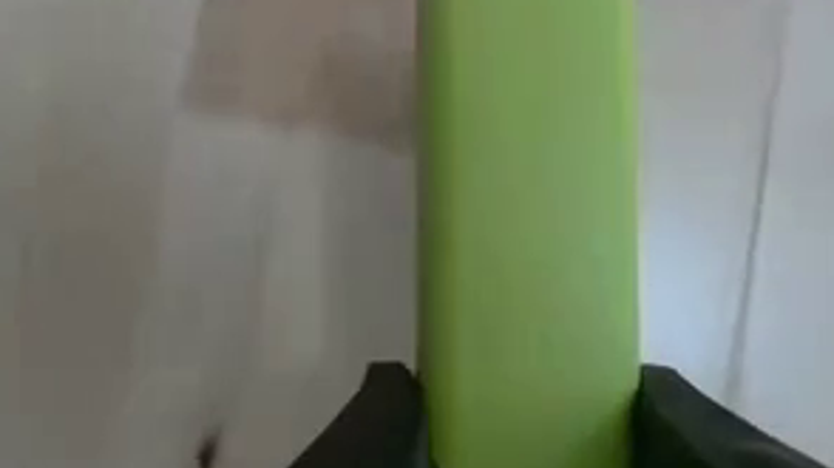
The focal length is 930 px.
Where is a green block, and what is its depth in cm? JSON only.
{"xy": [526, 4], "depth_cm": 10.0}
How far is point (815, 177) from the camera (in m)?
0.144
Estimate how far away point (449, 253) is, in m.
0.098
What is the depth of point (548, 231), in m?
0.098
